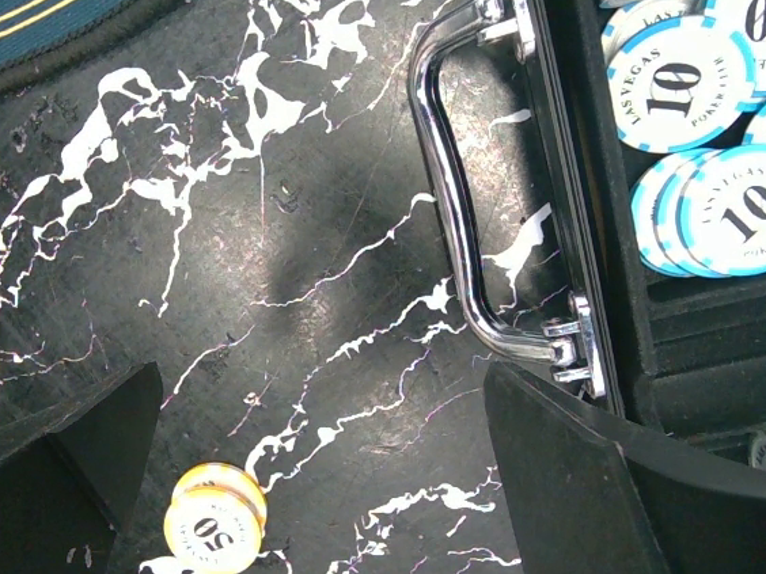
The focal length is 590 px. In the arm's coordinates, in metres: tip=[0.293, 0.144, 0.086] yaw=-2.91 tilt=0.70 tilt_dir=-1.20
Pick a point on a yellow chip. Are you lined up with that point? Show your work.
Yellow chip: at (213, 532)
Where the gripper would land if lowered straight down: (343, 312)
Gap right in the image: about -0.053 m
Gap up in the image: about -0.090 m
Image right, in the arm's axes = (cos(yaw), sin(yaw)) = (cos(-2.91), sin(-2.91)) = (-0.973, -0.230)
Image up, in the arm's axes = (-sin(yaw), cos(yaw)) = (0.230, -0.973)
Move = gap right * image right + gap up * image up = -0.053 * (-0.973, -0.230) + (-0.090) * (0.230, -0.973) = (0.031, 0.100) m
New position = tip + move = (0.293, 0.144) + (0.031, 0.100) = (0.324, 0.244) m
Distance to move = sqrt(0.031^2 + 0.100^2) = 0.105 m
Lined up (within 0.02 m)? 0.105 >= 0.02, so no
